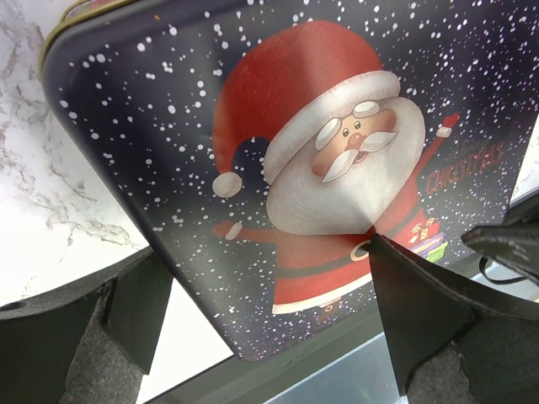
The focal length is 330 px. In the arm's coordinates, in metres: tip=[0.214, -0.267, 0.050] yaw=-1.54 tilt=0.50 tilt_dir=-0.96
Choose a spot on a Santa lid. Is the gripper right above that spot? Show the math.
Santa lid: at (306, 77)
Spot straight below the gripper: (270, 244)
Offset right in the image ≈ 0.003 m
Offset up in the image ≈ 0.078 m
Image right, in the arm's axes = (cos(yaw), sin(yaw)) = (cos(-1.54), sin(-1.54)) = (0.031, -1.000)
Image up, in the arm's axes = (-sin(yaw), cos(yaw)) = (1.000, 0.031)
Move = offset right × image right + offset up × image up = 0.003 × (0.031, -1.000) + 0.078 × (1.000, 0.031) = (0.078, -0.001) m
New position = tip + move = (0.214, -0.267) + (0.078, -0.001) = (0.292, -0.268) m
Distance to move = √(0.078² + (-0.001)²) = 0.078 m
Lined up (within 0.02 m)? 0.078 ≥ 0.02, so no
